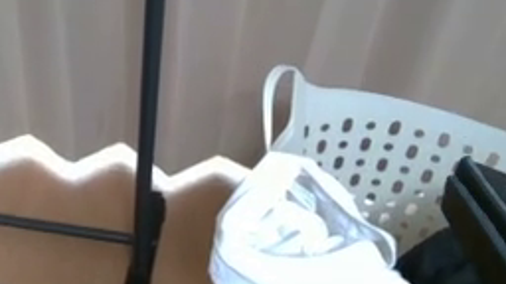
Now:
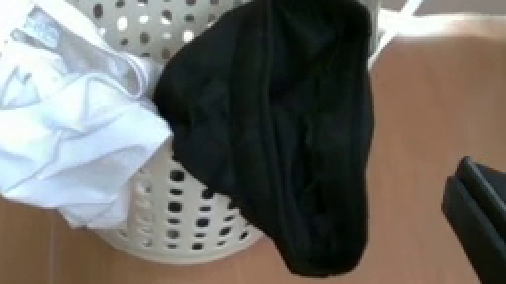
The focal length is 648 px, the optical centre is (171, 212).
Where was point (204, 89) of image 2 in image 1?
[458, 272]
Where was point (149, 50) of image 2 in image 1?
hidden
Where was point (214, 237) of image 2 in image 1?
out of view
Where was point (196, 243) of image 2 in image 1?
out of view
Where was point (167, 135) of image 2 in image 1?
out of view
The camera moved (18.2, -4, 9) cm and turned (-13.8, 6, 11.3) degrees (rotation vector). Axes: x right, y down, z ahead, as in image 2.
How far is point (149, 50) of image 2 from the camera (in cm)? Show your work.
In image 1: hidden, so can't triangulate
Depth by eye ≈ 97.0 cm
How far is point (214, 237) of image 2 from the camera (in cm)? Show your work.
In image 1: out of view, so can't triangulate
Depth by eye ≈ 77.9 cm
